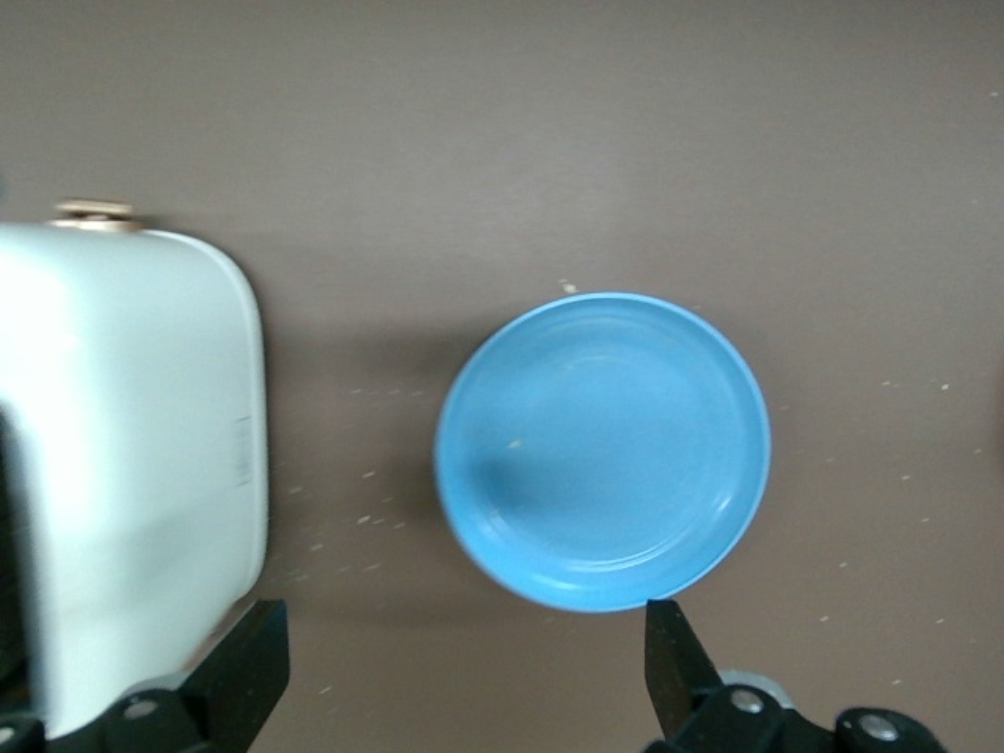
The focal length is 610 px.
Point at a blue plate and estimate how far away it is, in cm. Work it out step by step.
Position in the image: (603, 449)
Endpoints: (443, 505), (763, 398)
Span in pixels = √((763 − 443)² + (505 − 398)²) = 337 px
True span ≈ 20.0 cm
Distance from the camera = focal length × true span ÷ span in pixels = 610 × 20.0 ÷ 337 = 36.2 cm
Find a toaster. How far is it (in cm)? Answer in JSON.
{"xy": [129, 471], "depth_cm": 22.9}
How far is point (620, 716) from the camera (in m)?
0.426
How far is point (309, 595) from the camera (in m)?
0.398
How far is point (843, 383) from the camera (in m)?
0.387
